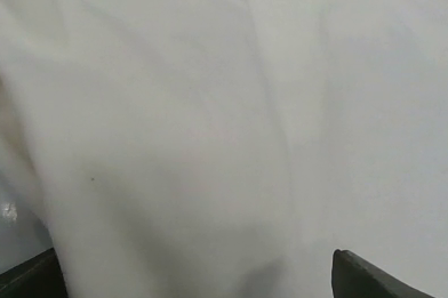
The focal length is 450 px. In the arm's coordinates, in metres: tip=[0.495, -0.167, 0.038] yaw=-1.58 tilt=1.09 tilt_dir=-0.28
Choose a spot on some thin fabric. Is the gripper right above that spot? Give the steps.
Thin fabric: at (224, 96)
Where the gripper would land: (198, 259)
Gap right in the image ≈ 0.011 m
Gap up in the image ≈ 0.062 m
Image right, in the arm's axes = (cos(yaw), sin(yaw)) = (cos(-1.58), sin(-1.58)) = (-0.009, -1.000)
Image up, in the arm's axes = (-sin(yaw), cos(yaw)) = (1.000, -0.009)
Move = gap right × image right + gap up × image up = 0.011 × (-0.009, -1.000) + 0.062 × (1.000, -0.009) = (0.062, -0.012) m
Goal = tip + move = (0.495, -0.167) + (0.062, -0.012) = (0.557, -0.179) m
Distance to move = √(0.062² + (-0.012)²) = 0.063 m
Lined up (within 0.02 m)? 0.063 ≥ 0.02, so no
